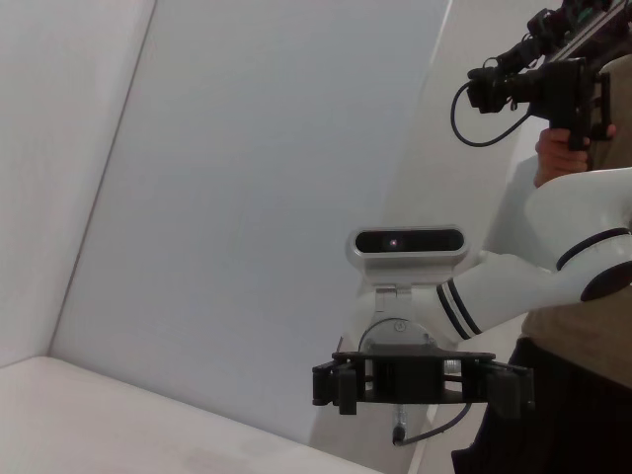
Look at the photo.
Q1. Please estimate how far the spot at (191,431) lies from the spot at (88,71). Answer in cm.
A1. A string stretched from the spot at (191,431) to the spot at (88,71) would measure 43.9 centimeters.

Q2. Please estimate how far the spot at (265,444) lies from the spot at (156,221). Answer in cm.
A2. A string stretched from the spot at (265,444) to the spot at (156,221) would measure 32.6 centimeters.

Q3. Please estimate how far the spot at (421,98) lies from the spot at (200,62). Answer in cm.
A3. A string stretched from the spot at (421,98) to the spot at (200,62) would measure 29.6 centimeters.

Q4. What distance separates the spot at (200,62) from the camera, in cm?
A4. The distance between the lens and the spot at (200,62) is 80.5 centimeters.

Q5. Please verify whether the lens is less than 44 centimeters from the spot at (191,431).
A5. No.

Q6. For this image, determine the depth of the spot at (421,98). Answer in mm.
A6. The depth of the spot at (421,98) is 798 millimeters.

